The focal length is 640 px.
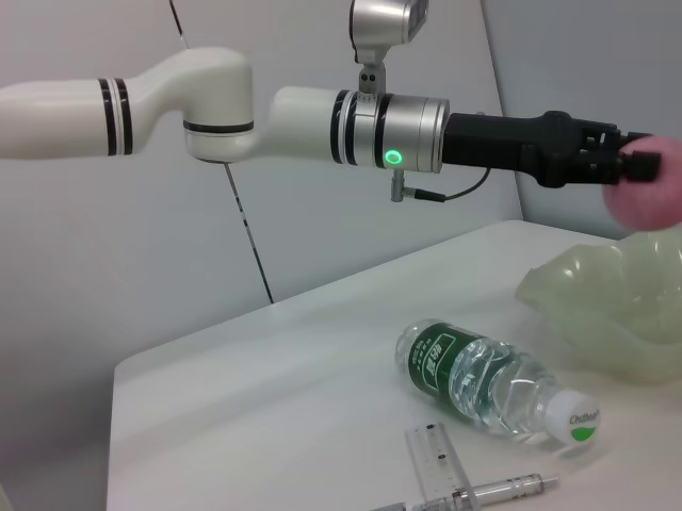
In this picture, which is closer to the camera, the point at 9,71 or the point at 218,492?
the point at 218,492

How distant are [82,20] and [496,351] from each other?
2.022 feet

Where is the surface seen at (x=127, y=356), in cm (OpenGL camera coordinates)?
(-29.0, -13.0, -85.2)

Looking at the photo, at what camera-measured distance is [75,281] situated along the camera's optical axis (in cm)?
81.7

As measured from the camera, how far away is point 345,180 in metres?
0.899

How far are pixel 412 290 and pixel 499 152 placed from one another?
329 millimetres

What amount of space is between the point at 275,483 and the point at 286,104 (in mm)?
290

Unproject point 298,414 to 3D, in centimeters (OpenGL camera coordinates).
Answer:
(-4.3, -13.8, -56.5)

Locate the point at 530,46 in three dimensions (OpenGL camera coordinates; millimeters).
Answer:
(232, 270, -830)

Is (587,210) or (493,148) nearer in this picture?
(493,148)

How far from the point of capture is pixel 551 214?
919 millimetres

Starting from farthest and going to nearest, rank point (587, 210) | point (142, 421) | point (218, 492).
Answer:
point (587, 210) → point (142, 421) → point (218, 492)

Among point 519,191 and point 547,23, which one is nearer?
point 547,23

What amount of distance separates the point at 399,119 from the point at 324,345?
29.3cm

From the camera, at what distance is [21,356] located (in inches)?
32.07

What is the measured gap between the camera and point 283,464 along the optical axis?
494 mm

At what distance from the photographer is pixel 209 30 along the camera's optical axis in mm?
805

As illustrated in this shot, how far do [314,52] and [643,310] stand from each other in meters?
0.519

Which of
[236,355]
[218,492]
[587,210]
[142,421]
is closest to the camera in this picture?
[218,492]

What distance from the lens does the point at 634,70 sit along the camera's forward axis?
2.206 ft

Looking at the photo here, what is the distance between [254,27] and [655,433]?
2.139 feet

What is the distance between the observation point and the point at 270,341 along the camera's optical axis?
0.752 meters

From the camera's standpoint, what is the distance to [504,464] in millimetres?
425
